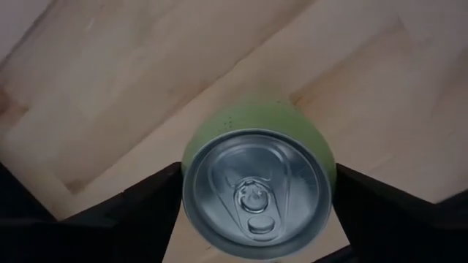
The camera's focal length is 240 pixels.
How far apart are the jaw tips and the green can located at (257, 183)? -> About 17 mm straight-line.
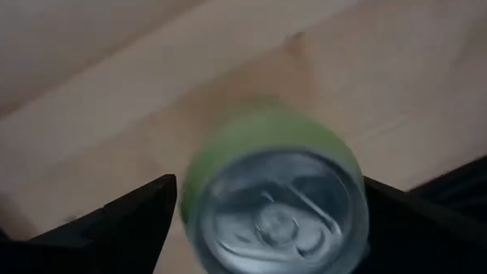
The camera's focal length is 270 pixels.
How far apart are the jaw tips and the green can located at (274, 206)? -> About 21 mm straight-line.
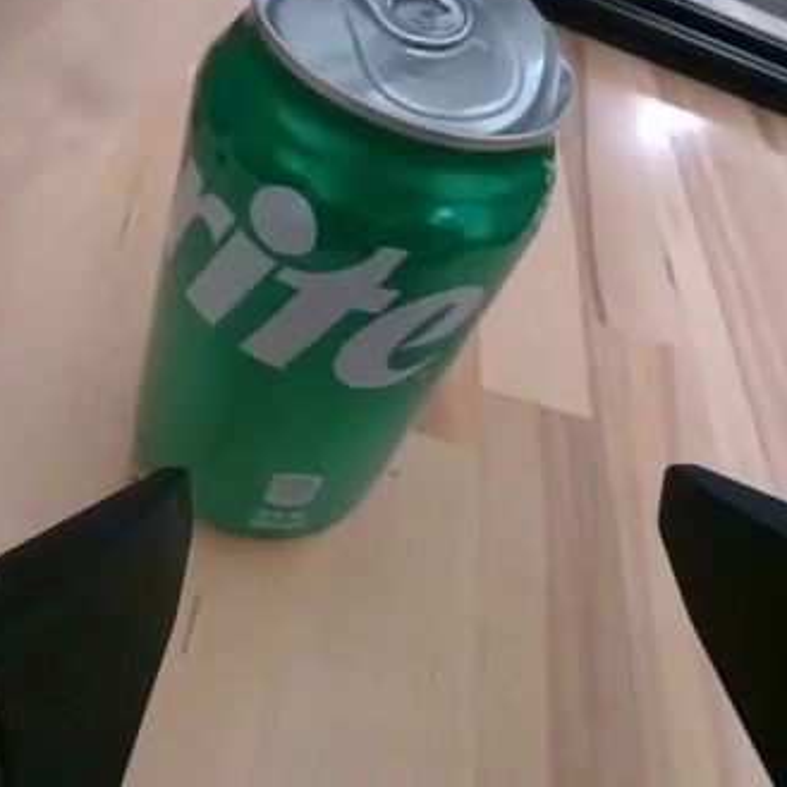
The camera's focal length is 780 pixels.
How far apart are the jaw tips and the Sprite can located at (357, 240)? -> About 39 mm straight-line.
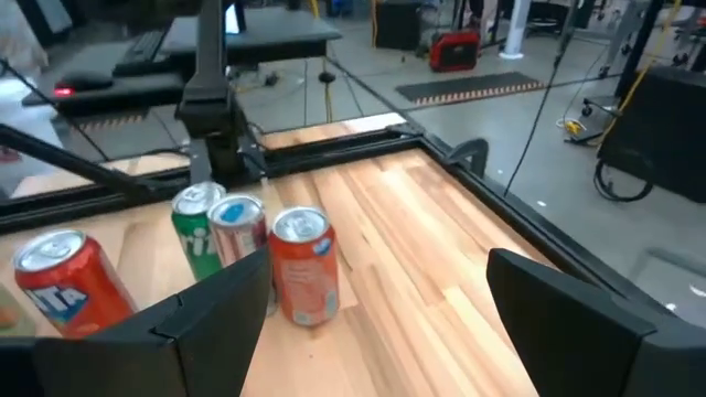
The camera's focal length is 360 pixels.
How far apart are the jaw tips and the cans located at (303, 265)? -> About 225 mm straight-line.
